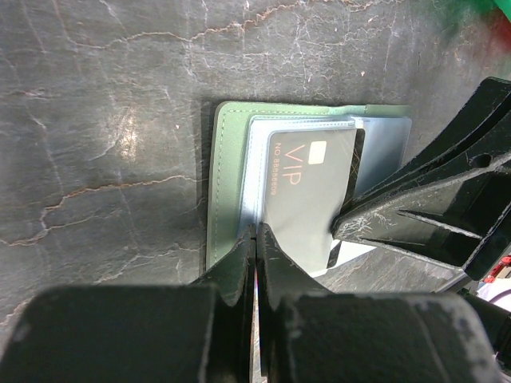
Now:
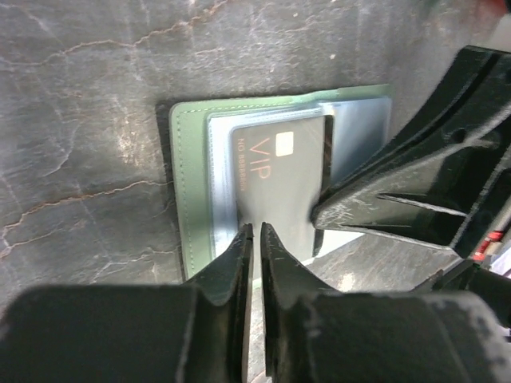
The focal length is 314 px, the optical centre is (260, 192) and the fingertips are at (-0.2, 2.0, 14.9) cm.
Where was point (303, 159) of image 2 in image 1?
[332, 169]
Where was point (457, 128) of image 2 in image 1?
[482, 153]
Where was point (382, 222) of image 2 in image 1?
[398, 238]
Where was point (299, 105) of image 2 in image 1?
[334, 117]
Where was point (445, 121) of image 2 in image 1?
[469, 145]
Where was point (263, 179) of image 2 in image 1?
[292, 185]
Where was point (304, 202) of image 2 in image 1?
[327, 212]
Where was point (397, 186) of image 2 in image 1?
[418, 204]
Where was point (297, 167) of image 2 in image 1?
[325, 176]
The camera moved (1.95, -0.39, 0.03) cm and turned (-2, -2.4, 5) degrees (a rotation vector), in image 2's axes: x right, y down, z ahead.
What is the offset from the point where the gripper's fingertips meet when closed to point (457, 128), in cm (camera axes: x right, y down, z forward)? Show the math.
Same point in image 1: (482, 153)
Lens distortion: small
Corrected for the turn = (482, 153) rotated by (2, 2.4, -5) degrees = (499, 120)
Shift in x = 499 - 457 = 42 px
Pixels from centre = 499 - 260 = 239 px
Depth = (focal length · move right - pixels from centre · move ahead) / shift = (314 · 1.95 - 239 · 0.03) / 42 = (612.3 - 7.17) / 42 = 605.13 / 42 = 14.4 cm
Right of the camera ≈ 9.2 cm
Down from the camera ≈ -3.0 cm
Offset = (right, down, depth) - fingertips = (9.2, -3.0, 14.4) - (-0.2, 2.0, 14.9) = (9.4, -5.0, -0.5) cm
Between the fingers? no
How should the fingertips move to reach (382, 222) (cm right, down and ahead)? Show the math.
Same point in image 1: (398, 238)
Lens distortion: small
Corrected for the turn = (398, 238) rotated by (2, 2.4, -5) degrees = (417, 215)
Shift in x = 417 - 382 = 35 px
Pixels from centre = 417 - 260 = 157 px
Depth = (focal length · move right - pixels from centre · move ahead) / shift = (314 · 1.95 - 157 · 0.03) / 35 = (612.3 - 4.71) / 35 = 607.59 / 35 = 17.4 cm
Right of the camera = (x - centre x) · depth / focal length = (382 - 260) · 17.4 / 314 = 6.8 cm
Down from the camera = (y - centre y) · depth / focal length = (222 - 192) · 17.4 / 314 = 1.7 cm
Offset = (right, down, depth) - fingertips = (6.8, 1.7, 17.4) - (-0.2, 2.0, 14.9) = (7.0, -0.3, 2.5) cm
Between the fingers? no
